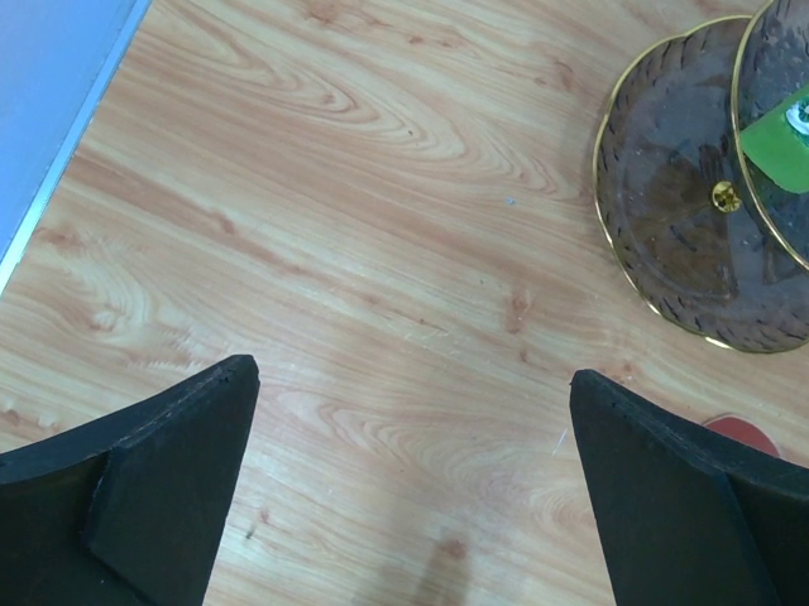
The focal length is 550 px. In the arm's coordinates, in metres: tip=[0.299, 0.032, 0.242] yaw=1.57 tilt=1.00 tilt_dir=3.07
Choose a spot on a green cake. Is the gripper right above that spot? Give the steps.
Green cake: pixel (805, 142)
Going straight down, the gripper lands at: (379, 374)
Offset right in the image ~ 0.196 m
Offset up in the image ~ 0.114 m
Image right, in the arm's axes = (cos(yaw), sin(yaw)) = (cos(1.57), sin(1.57)) = (0.001, 1.000)
Image up, in the arm's axes = (-sin(yaw), cos(yaw)) = (-1.000, 0.001)
Move = offset right * image right + offset up * image up = 0.196 * (0.001, 1.000) + 0.114 * (-1.000, 0.001) = (-0.114, 0.196) m
Goal = tip + move = (0.299, 0.032) + (-0.114, 0.196) = (0.185, 0.228) m
Distance to move = sqrt((-0.114)**2 + 0.196**2) = 0.227 m
Lined up (within 0.02 m)? 0.227 >= 0.02, so no
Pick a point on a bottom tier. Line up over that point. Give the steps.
Bottom tier: pixel (712, 272)
Going straight down, the gripper lands at: (379, 374)
Offset right in the image ~ 0.243 m
Offset up in the image ~ 0.079 m
Image right, in the arm's axes = (cos(yaw), sin(yaw)) = (cos(1.57), sin(1.57)) = (0.001, 1.000)
Image up, in the arm's axes = (-sin(yaw), cos(yaw)) = (-1.000, 0.001)
Move = offset right * image right + offset up * image up = 0.243 * (0.001, 1.000) + 0.079 * (-1.000, 0.001) = (-0.079, 0.243) m
Goal = tip + move = (0.299, 0.032) + (-0.079, 0.243) = (0.220, 0.275) m
Distance to move = sqrt((-0.079)**2 + 0.243**2) = 0.256 m
Lined up already (within 0.02 m)? 0.256 >= 0.02, so no
